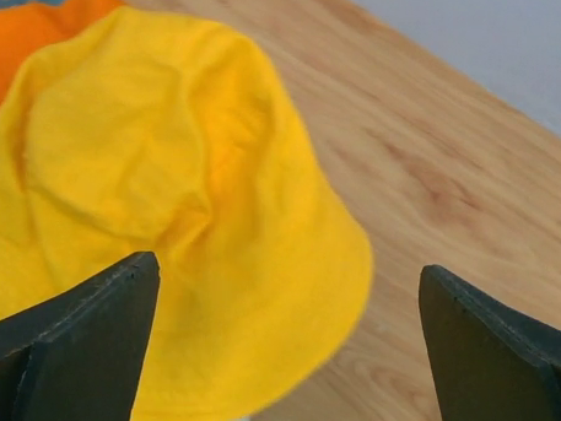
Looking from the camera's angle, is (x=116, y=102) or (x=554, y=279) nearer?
(x=116, y=102)

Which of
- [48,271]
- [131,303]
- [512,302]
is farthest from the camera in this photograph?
[512,302]

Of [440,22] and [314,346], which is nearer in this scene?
[314,346]

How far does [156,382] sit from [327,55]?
1.187ft

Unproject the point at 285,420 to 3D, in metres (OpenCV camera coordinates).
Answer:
(0.004, 0.154, 0.389)

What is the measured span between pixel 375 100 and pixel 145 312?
1.372 ft

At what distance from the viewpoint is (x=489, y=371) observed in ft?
0.320

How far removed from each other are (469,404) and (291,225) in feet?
0.543

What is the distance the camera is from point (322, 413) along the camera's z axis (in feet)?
1.307

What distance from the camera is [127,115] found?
26.6 cm

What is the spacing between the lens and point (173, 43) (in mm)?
263

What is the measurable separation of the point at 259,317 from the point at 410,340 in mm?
215

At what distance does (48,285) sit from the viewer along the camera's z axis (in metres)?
0.315

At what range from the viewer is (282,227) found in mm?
264

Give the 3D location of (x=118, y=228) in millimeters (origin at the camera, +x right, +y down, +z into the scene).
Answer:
(-84, 10, 277)

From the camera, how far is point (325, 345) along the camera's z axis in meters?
0.290

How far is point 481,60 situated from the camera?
535mm

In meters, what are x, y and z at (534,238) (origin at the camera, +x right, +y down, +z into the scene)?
(0.247, 0.027, 0.509)

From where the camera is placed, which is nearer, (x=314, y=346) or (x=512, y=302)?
(x=314, y=346)

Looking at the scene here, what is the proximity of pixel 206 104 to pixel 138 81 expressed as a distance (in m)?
0.035

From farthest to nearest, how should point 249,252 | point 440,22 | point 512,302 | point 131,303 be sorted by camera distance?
point 440,22
point 512,302
point 249,252
point 131,303

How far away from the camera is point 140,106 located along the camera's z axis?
0.265 metres

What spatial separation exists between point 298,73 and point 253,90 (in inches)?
9.59
